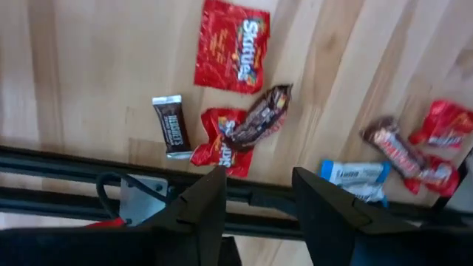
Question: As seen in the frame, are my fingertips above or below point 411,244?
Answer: In the frame, the fingertips are above point 411,244.

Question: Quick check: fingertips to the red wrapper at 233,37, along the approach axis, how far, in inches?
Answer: 6.1 inches in the pointing direction.

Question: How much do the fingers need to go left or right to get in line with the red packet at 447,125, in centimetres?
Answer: 23.7 centimetres to the right or so.

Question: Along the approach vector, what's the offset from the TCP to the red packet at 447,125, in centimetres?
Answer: Around 17.2 centimetres to go.

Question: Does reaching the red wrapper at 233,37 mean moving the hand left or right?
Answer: For the red wrapper at 233,37, it's left.

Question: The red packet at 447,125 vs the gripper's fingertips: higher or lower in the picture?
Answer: In the picture, the red packet at 447,125 appears higher than the gripper's fingertips.

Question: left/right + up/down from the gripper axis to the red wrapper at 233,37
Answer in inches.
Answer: It's 0.6 inches to the left and 2.6 inches up in the gripper's frame.

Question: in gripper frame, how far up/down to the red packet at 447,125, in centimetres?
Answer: The TCP, moving up or down in the end effector's frame to center on the red packet at 447,125, needs to go 3.0 centimetres down.

